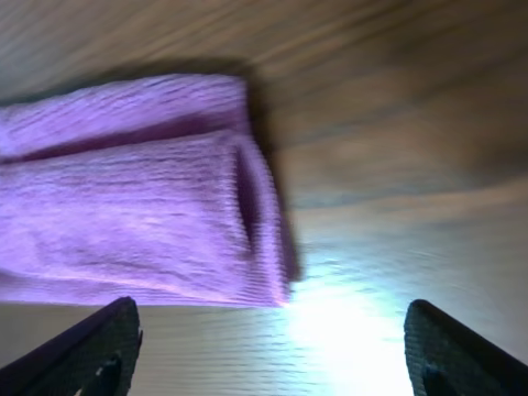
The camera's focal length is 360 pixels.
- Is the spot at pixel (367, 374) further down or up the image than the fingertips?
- down
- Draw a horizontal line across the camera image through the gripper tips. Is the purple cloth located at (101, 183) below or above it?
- above
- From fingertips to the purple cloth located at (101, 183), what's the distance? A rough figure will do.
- about 105 mm
